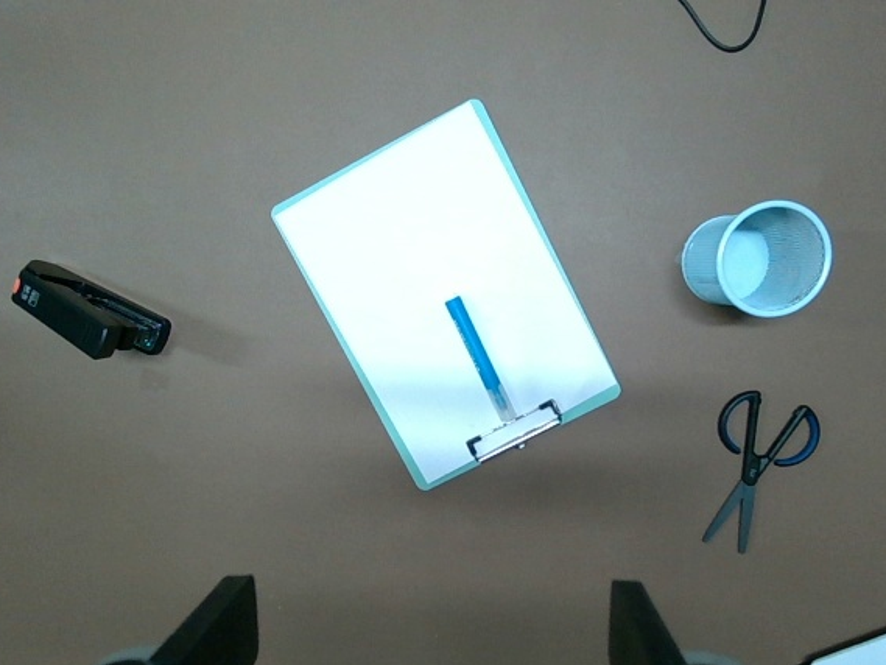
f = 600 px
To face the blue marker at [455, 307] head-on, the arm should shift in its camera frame up.
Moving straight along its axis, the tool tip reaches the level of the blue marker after 41.1cm.
